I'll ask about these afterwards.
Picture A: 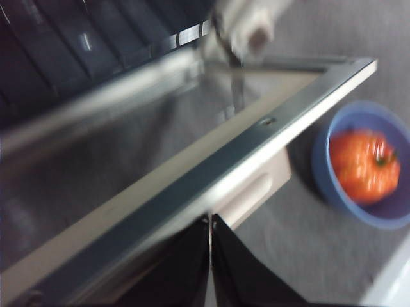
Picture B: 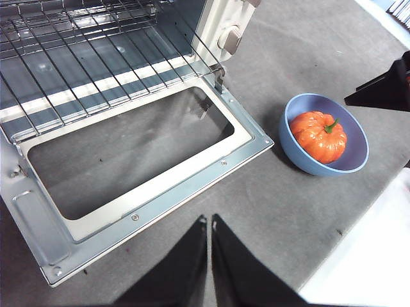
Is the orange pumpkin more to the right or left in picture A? right
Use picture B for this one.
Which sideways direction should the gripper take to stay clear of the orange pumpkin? left
